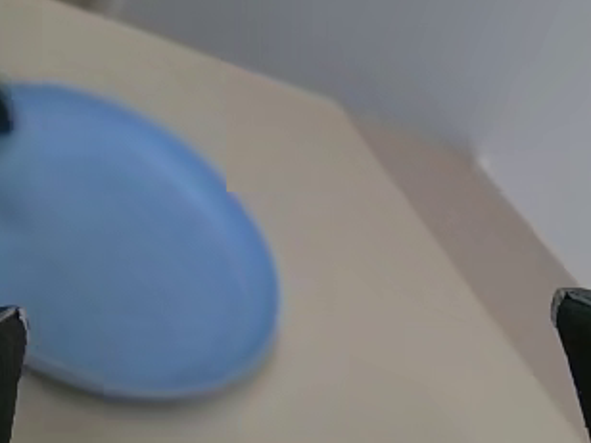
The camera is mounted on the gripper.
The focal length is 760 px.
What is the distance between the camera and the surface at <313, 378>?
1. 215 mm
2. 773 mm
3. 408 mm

3

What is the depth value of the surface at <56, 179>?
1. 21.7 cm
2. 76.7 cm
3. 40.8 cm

3

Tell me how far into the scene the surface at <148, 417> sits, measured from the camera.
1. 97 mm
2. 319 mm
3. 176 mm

2

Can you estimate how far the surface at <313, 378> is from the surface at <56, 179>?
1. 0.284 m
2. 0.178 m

2

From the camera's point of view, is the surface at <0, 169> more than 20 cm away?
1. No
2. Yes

2

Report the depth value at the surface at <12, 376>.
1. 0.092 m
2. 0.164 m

1

